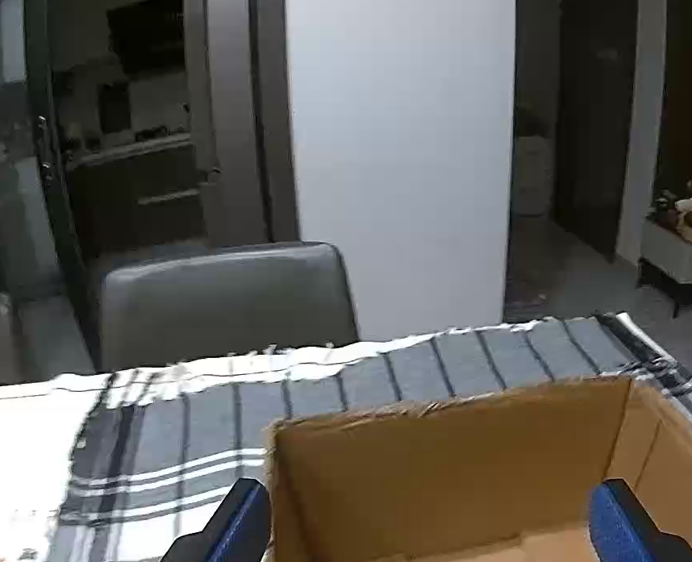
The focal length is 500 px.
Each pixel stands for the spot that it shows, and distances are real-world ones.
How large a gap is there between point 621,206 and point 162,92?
10.178ft

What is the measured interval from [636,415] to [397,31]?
45.13 inches

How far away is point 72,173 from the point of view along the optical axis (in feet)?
10.010

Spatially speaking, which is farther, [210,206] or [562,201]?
[562,201]

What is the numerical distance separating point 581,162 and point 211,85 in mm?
2429

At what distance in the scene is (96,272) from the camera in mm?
3072

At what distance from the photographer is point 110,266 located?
3.086 meters

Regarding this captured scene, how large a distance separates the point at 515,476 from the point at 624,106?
270.7 centimetres

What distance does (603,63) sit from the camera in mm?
2457

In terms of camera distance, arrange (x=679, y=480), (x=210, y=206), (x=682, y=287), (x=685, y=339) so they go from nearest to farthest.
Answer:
1. (x=679, y=480)
2. (x=210, y=206)
3. (x=685, y=339)
4. (x=682, y=287)

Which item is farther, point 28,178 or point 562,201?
point 562,201

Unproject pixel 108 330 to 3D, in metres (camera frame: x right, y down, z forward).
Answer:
(-0.344, 0.058, 0.654)

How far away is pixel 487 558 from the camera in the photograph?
31.1 centimetres

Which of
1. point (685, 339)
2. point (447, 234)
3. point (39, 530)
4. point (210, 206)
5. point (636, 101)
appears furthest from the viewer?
point (636, 101)

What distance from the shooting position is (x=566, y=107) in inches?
117.90

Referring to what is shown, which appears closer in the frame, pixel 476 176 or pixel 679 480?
pixel 679 480

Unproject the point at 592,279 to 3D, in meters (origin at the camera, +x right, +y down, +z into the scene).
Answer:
(1.292, -0.036, 2.398)

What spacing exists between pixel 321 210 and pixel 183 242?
2.196 metres

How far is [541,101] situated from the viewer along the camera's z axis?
320.5 centimetres

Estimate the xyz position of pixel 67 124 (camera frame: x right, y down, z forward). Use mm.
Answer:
(-2108, -1220, 3171)

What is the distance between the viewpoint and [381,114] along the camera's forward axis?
1242 millimetres

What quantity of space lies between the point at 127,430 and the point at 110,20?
3432mm

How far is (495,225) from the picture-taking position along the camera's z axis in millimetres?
1387
